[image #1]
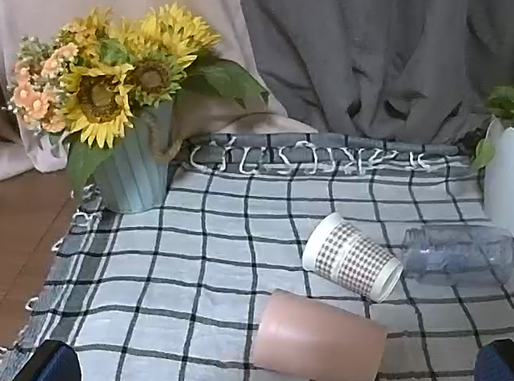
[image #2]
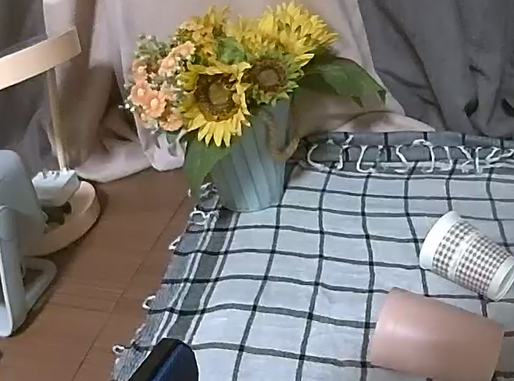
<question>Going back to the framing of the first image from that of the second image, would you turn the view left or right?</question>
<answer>right</answer>
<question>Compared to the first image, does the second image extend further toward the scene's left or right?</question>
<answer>left</answer>
